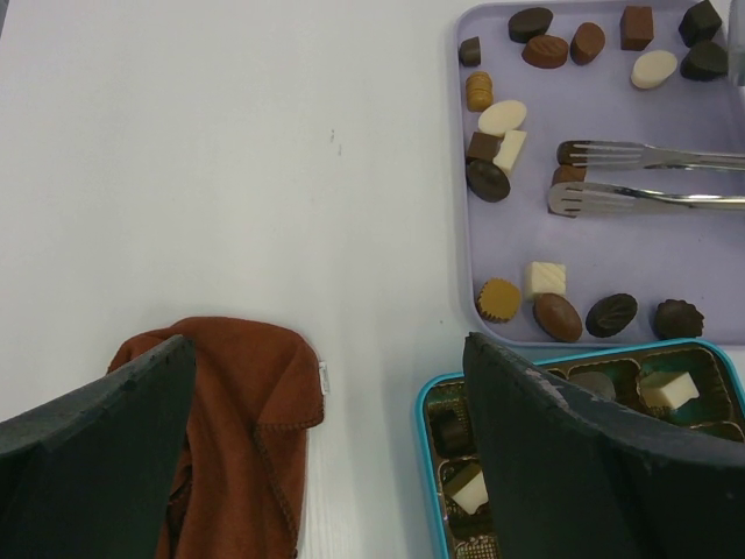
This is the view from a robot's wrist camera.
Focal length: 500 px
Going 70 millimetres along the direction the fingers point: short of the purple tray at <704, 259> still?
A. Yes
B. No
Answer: A. Yes
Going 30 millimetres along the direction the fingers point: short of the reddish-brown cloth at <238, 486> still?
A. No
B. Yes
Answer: A. No
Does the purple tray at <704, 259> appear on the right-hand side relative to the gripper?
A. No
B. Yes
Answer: B. Yes
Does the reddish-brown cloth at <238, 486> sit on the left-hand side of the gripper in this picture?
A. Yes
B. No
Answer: A. Yes
